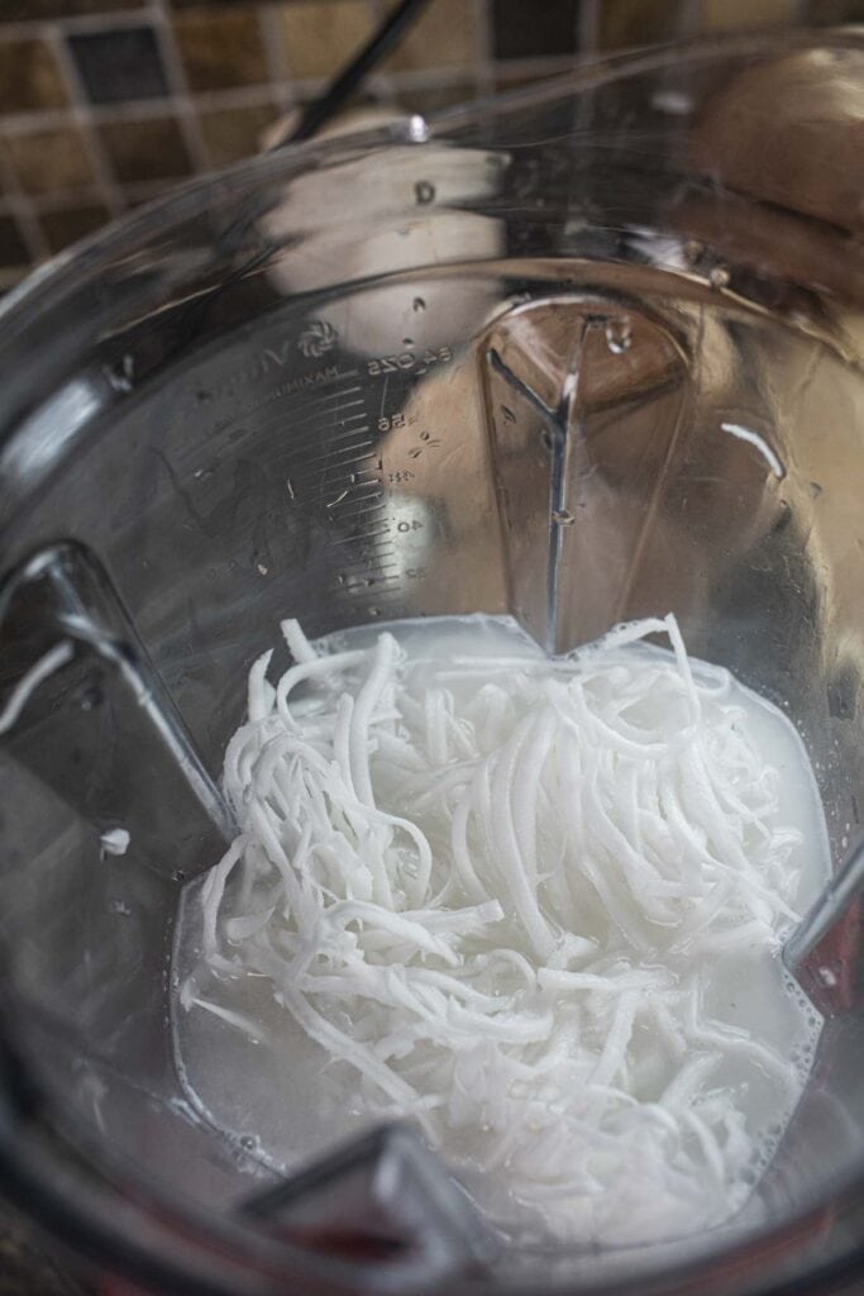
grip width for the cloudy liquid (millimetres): 101
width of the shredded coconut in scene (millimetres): 114
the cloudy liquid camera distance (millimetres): 263
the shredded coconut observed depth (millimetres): 278
